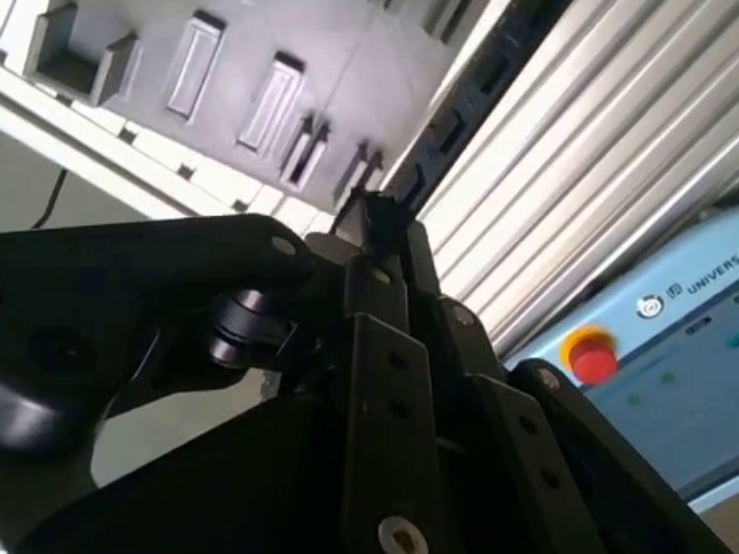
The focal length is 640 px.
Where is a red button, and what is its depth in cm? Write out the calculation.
Position in the image: (594, 363)
Opposite edges: (585, 340), (600, 382)
Apparent size = √((600 − 585)² + (382 − 340)²) = 45 px
Real size ≈ 2.9 cm
Distance from the camera = focal length × real size ÷ apparent size = 640 × 2.9 ÷ 45 = 41.2 cm
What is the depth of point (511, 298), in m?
0.440
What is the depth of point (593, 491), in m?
0.098
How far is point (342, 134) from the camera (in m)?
0.372
